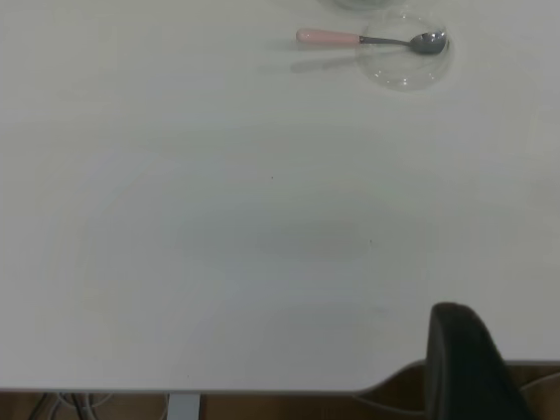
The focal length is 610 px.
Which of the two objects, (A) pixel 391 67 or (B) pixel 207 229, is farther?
(A) pixel 391 67

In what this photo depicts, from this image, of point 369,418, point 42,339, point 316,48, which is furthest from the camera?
point 369,418

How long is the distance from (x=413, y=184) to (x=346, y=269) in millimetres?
97

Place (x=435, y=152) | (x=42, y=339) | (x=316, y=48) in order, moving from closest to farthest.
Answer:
(x=42, y=339) → (x=435, y=152) → (x=316, y=48)

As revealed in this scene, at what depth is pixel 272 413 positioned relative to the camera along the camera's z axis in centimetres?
127.7

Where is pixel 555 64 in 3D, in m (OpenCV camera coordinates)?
(0.252, -0.134, 0.556)

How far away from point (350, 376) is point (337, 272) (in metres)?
0.081

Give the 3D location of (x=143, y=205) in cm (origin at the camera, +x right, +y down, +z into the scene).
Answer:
(-11.5, -0.4, 51.6)

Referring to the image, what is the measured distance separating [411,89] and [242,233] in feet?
0.672

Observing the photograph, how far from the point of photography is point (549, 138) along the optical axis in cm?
52.5

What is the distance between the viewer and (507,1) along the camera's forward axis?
0.588 m

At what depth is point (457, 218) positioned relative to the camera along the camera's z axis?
0.499m

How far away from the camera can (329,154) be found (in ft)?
1.736

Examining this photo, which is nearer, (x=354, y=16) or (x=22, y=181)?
(x=22, y=181)

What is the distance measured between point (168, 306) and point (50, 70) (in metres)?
0.262

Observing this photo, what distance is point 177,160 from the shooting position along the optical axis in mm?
533

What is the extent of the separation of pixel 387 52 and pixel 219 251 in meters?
0.248

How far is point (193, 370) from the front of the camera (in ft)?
1.501

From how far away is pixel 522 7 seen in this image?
23.02 inches

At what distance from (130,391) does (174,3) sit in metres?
0.370

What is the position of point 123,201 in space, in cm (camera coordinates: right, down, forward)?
(-13.2, -0.8, 51.8)

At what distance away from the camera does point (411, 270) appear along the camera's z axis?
0.482 meters
